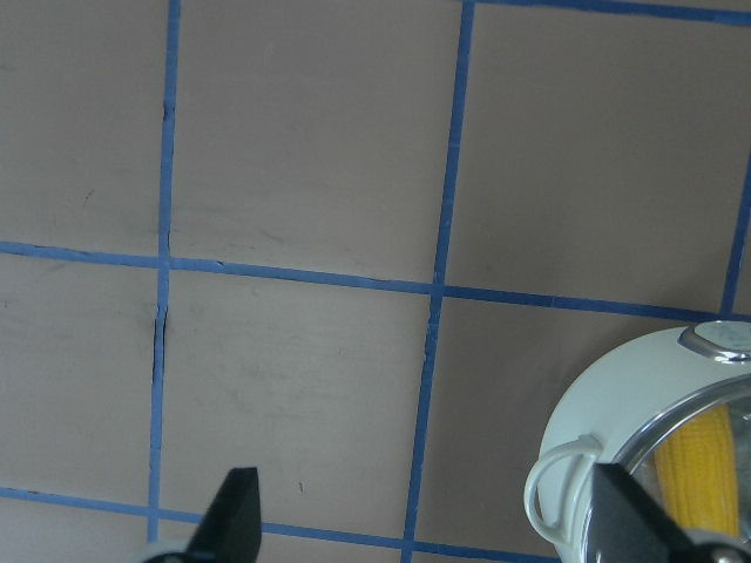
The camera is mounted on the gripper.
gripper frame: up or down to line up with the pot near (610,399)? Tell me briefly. Go down.
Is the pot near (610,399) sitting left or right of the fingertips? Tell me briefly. Right.
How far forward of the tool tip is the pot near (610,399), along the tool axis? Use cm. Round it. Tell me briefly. Approximately 21 cm.
